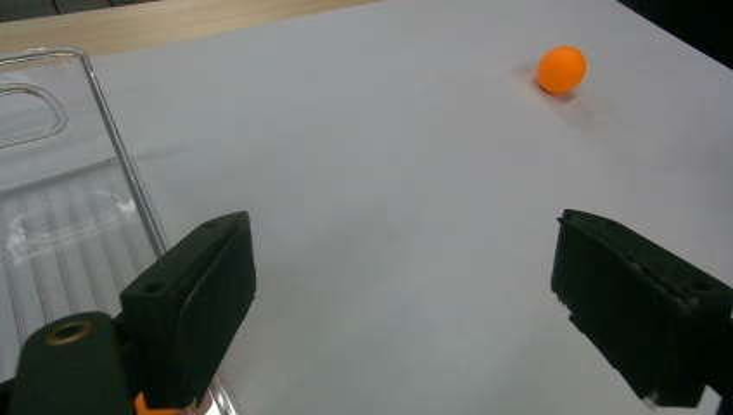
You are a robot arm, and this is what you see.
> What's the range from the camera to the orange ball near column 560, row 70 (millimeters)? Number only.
324
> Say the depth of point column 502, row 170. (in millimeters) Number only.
280
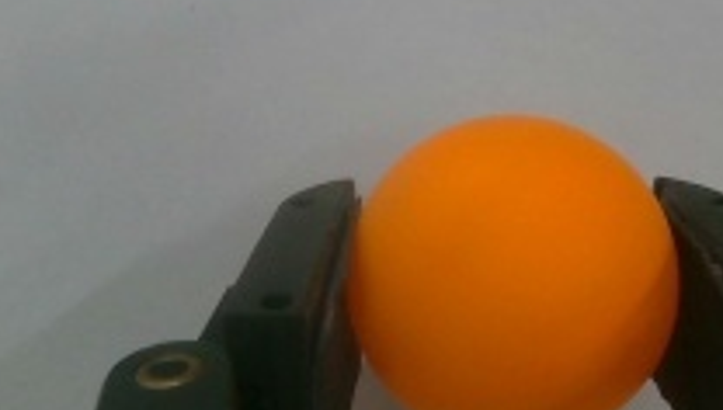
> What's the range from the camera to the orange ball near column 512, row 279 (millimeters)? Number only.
75
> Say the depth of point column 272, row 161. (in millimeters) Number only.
142
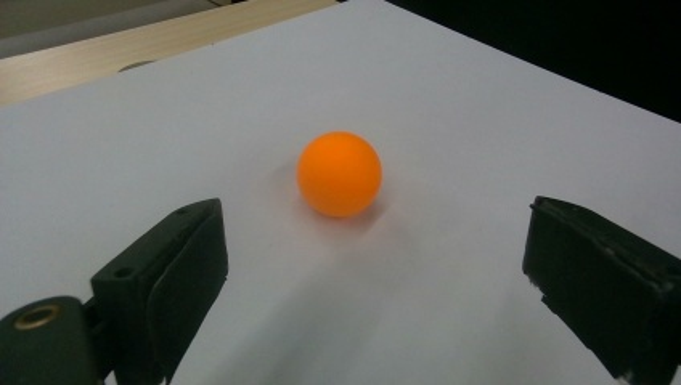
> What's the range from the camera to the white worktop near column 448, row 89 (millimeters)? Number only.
269
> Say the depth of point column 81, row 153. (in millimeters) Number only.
182
